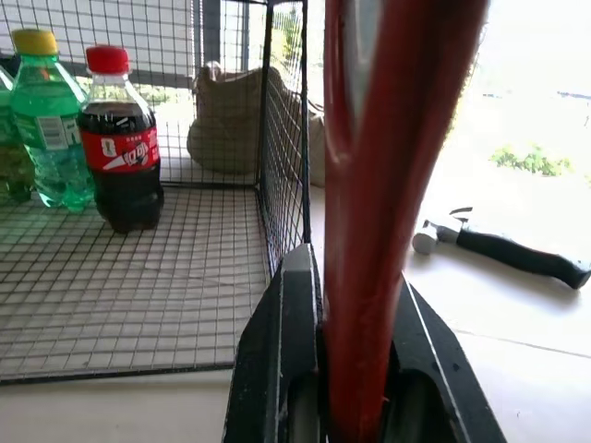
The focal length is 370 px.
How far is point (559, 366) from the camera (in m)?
0.255
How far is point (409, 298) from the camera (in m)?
0.073
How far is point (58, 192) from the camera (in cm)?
33.9
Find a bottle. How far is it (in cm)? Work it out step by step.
Pixel: (115, 119)
Endpoints: (100, 46), (140, 229)
Size in the image = sqrt((140 - 100)^2 + (229 - 46)^2) = 187 px
Real size: about 15.1 cm
Depth = focal length * real size / size in the image = 370 * 15.1 / 187 = 29.9 cm
